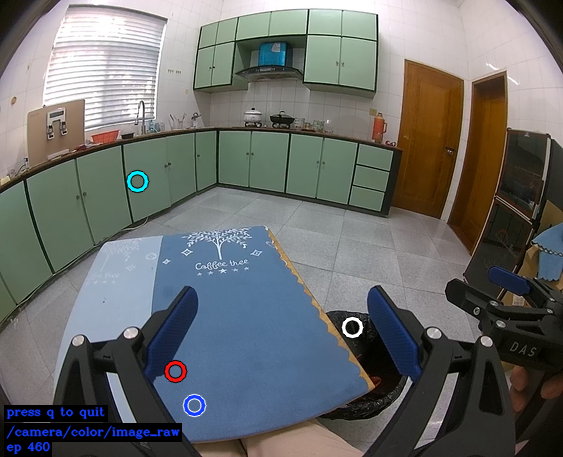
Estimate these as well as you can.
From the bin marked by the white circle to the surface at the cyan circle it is 1852 millimeters.
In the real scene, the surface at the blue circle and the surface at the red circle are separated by 65 millimeters, point to point.
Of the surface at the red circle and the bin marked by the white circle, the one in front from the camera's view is the surface at the red circle.
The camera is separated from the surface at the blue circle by 207 millimeters.
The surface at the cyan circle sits 1496 millimeters from the camera.
